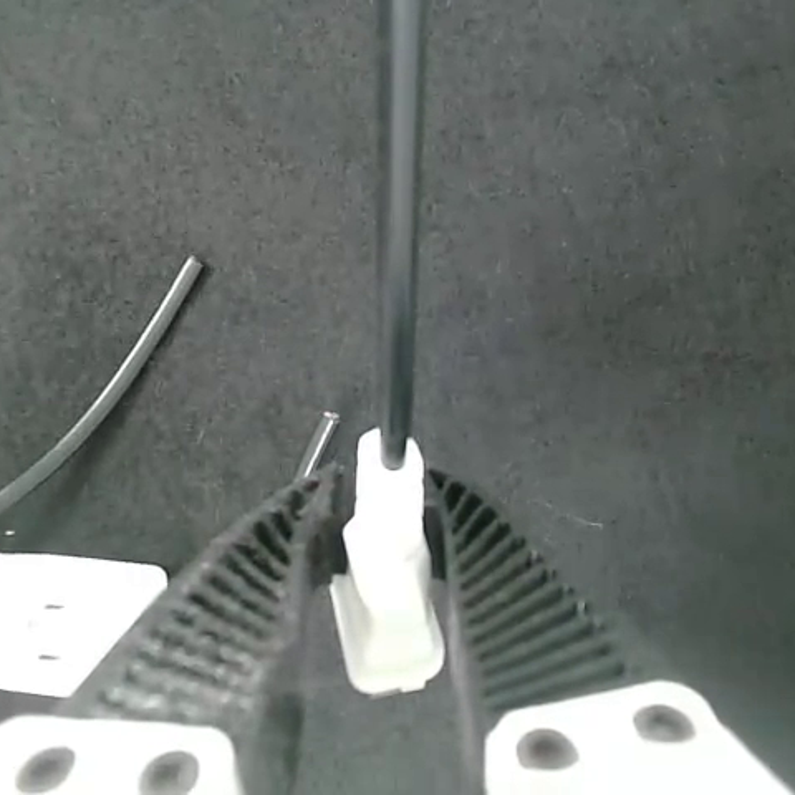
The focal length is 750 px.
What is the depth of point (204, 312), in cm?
19.5
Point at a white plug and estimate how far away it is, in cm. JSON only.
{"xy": [20, 621], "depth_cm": 17.8}
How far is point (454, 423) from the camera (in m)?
0.19
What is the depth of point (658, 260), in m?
0.19
